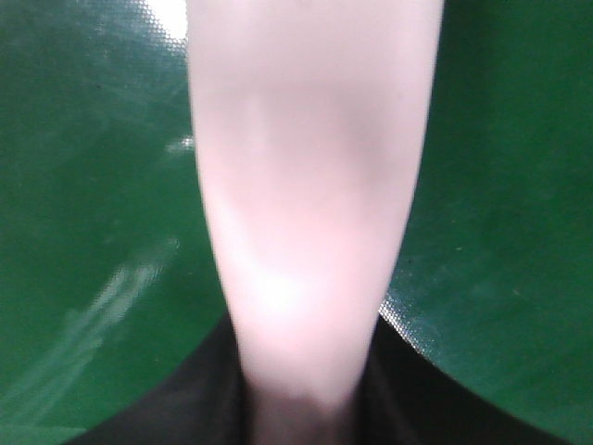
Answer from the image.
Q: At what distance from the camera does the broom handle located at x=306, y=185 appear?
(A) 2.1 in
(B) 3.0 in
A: B
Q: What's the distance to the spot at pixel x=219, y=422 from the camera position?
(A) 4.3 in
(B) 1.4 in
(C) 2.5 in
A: C
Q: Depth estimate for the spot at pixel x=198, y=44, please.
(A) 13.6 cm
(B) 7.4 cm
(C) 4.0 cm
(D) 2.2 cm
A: B
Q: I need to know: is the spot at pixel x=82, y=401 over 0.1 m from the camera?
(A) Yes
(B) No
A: A
